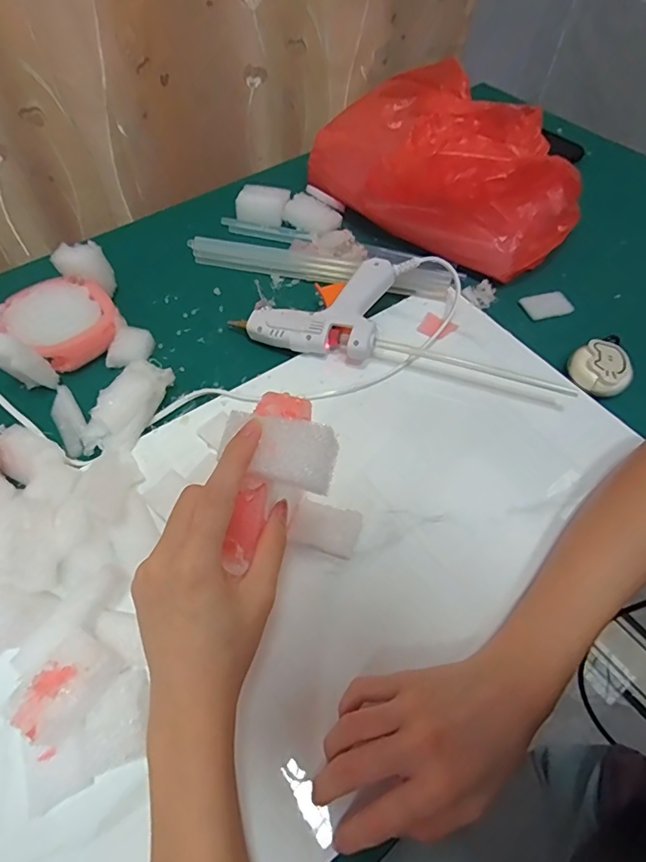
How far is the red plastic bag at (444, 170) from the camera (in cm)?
51.0
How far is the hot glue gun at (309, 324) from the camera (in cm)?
45.1
